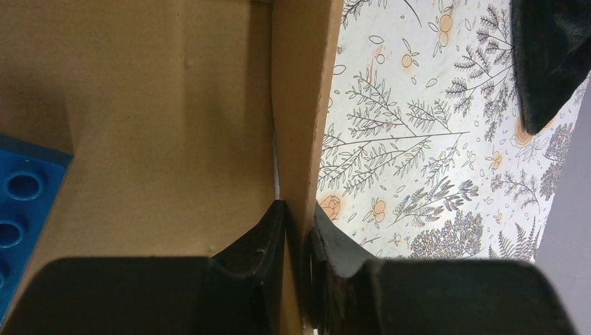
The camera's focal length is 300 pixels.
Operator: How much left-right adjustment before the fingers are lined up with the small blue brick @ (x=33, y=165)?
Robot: Left 8.4 centimeters.
